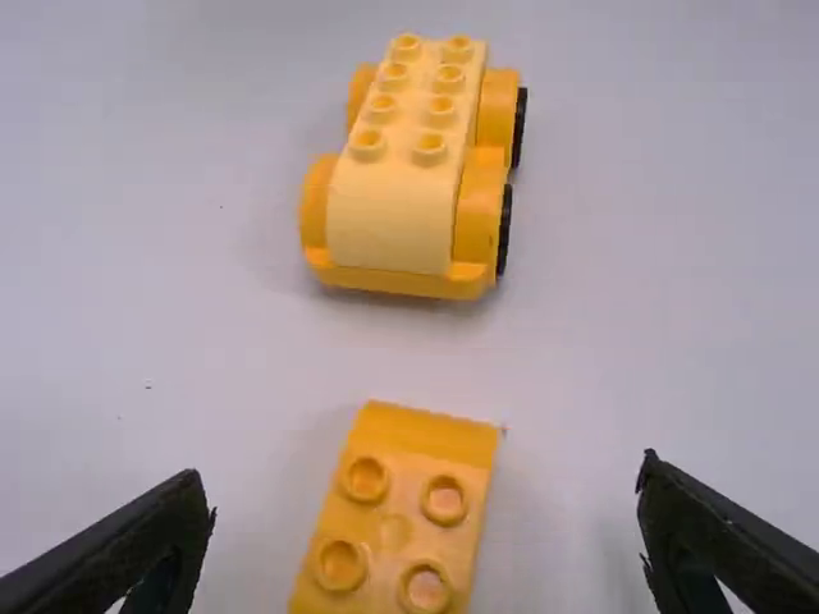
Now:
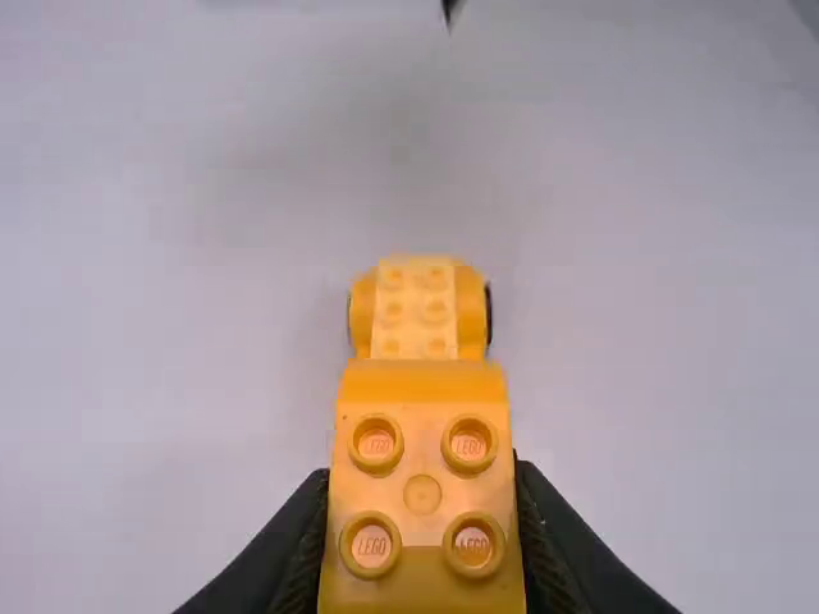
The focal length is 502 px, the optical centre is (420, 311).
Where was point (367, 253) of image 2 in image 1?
hidden
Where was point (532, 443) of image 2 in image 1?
[554, 279]
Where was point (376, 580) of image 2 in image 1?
moved
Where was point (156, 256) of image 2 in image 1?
[167, 62]
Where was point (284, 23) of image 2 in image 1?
out of view
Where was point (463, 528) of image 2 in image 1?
moved
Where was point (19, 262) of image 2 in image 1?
[26, 53]
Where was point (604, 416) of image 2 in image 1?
[653, 264]
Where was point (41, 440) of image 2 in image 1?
out of view
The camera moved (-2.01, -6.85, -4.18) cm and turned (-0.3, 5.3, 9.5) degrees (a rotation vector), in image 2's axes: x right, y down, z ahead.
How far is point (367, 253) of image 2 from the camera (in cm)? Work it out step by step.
Same point in image 1: hidden, so can't triangulate
Depth ~ 25.8 cm
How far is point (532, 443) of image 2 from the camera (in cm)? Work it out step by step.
Same point in image 1: (554, 279)
Lens distortion: small
Corrected for the turn = (554, 279) rotated by (0.3, -5.3, -9.5) degrees = (498, 260)
Shift in y = 260 - 443 = -183 px
Pixels from centre = 260 - 311 = -51 px
Depth = (focal length * move down - pixels from centre * move ahead) / shift = (502 * (-6.85) - (-51) * (-4.18)) / (-183) = (-3438.7 - 213.18) / (-183) = -3651.88 / (-183) = 20.0 cm
